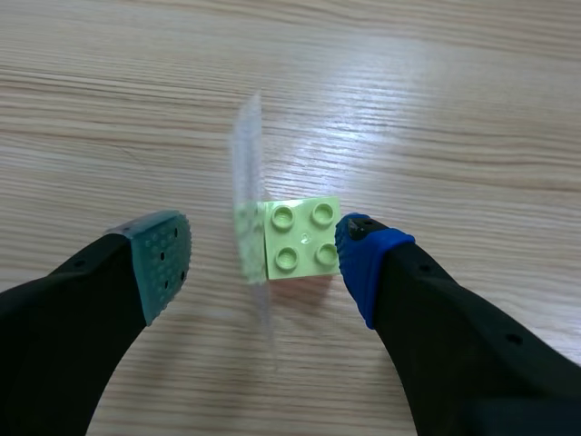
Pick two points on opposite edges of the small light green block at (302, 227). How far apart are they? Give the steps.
Actual size ~ 3.4 cm
Edge pixels: (300, 199), (306, 276)
Size in the image = sqrt((306 - 300)**2 + (276 - 199)**2) = 77 px
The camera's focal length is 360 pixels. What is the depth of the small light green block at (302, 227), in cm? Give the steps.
Distance from the camera = focal length * actual size / size in the image = 360 * 3.4 / 77 = 15.9 cm
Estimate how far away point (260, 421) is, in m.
0.166
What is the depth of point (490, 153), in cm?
20.5
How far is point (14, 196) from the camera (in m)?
0.178
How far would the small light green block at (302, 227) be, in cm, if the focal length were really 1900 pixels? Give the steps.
Distance from the camera = focal length * actual size / size in the image = 1900 * 3.4 / 77 = 83.9 cm
